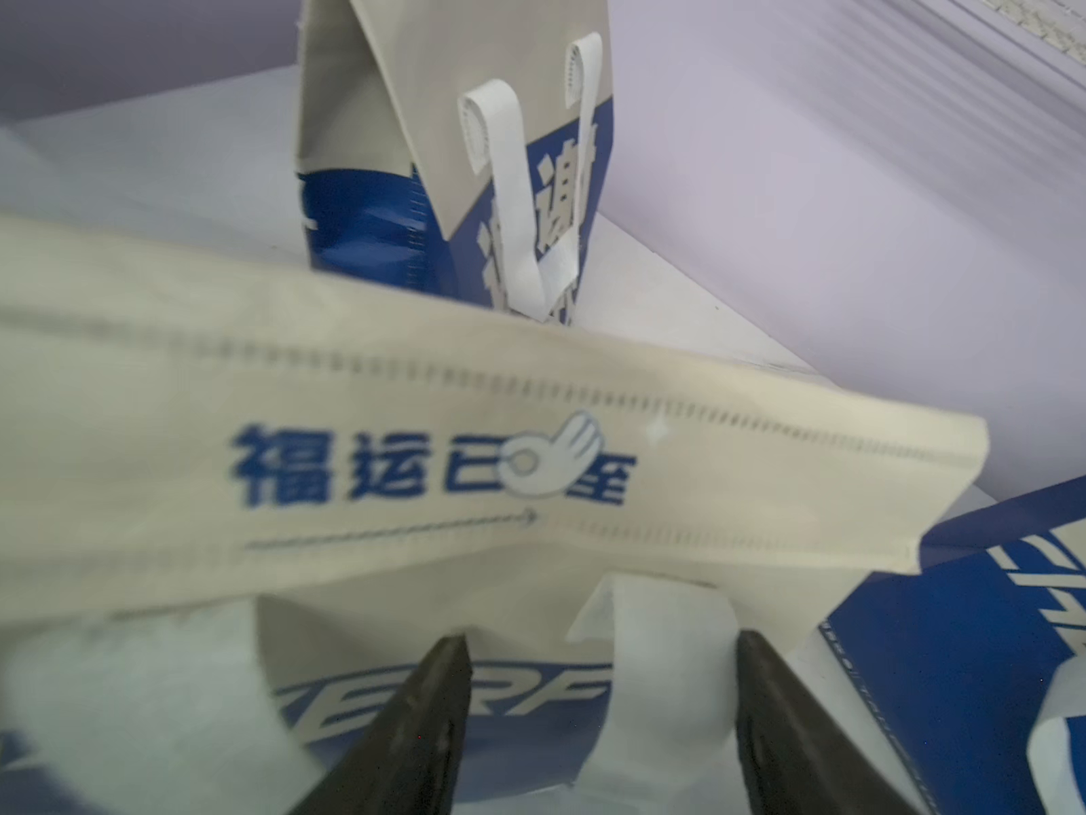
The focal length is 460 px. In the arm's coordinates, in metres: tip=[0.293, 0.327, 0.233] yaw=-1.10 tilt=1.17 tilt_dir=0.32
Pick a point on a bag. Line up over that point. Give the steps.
Bag: pixel (455, 100)
Spot straight below the gripper: (598, 658)
Offset right in the image ≈ -0.065 m
Offset up in the image ≈ 0.169 m
Image right, in the arm's axes = (cos(yaw), sin(yaw)) = (cos(-1.10), sin(-1.10)) = (0.454, -0.891)
Image up, in the arm's axes = (-sin(yaw), cos(yaw)) = (0.891, 0.454)
Move = offset right × image right + offset up × image up = -0.065 × (0.454, -0.891) + 0.169 × (0.891, 0.454) = (0.121, 0.135) m
Goal = tip + move = (0.293, 0.327) + (0.121, 0.135) = (0.414, 0.462) m
Distance to move = √(0.121² + 0.135²) = 0.181 m
Already lined up (within 0.02 m)? 0.181 ≥ 0.02, so no
